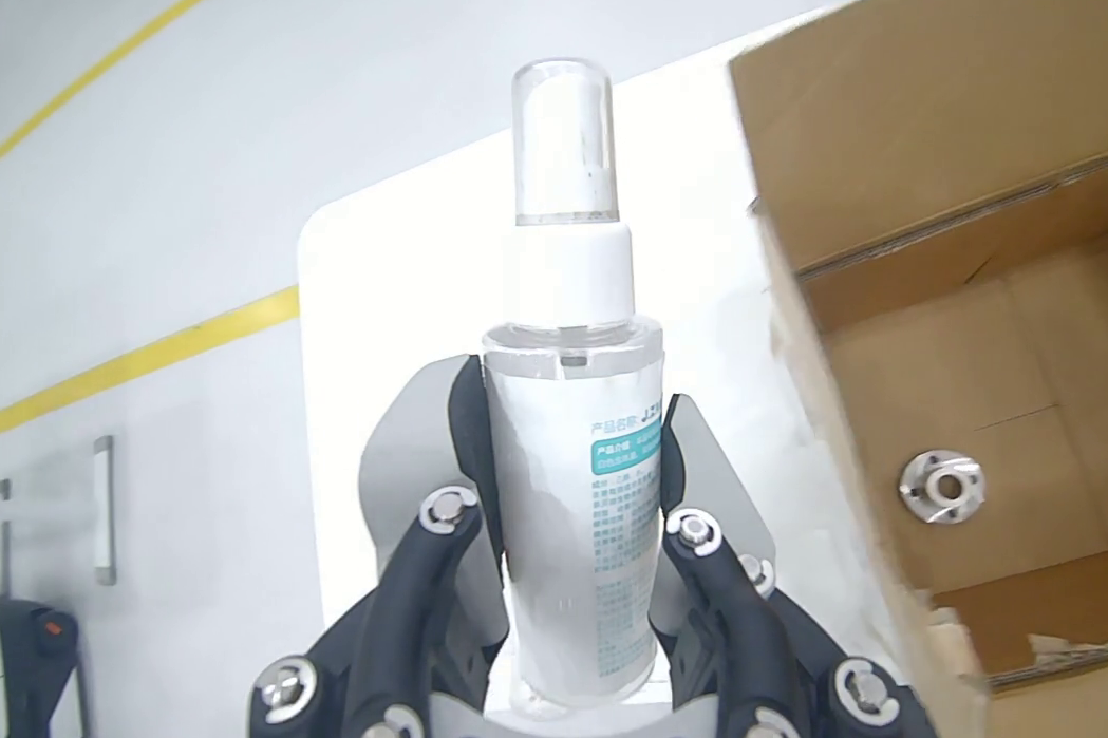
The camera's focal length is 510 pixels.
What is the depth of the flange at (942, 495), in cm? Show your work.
True span ≈ 5.6 cm
Endpoints: (942, 450), (942, 524)
Span in the image = 524 − 450 = 74 px
Depth = focal length × true span ÷ span in the image = 510 × 5.6 ÷ 74 = 38.6 cm
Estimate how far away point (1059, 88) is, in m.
0.22
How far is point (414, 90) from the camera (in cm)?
130.0
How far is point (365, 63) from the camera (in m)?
1.36
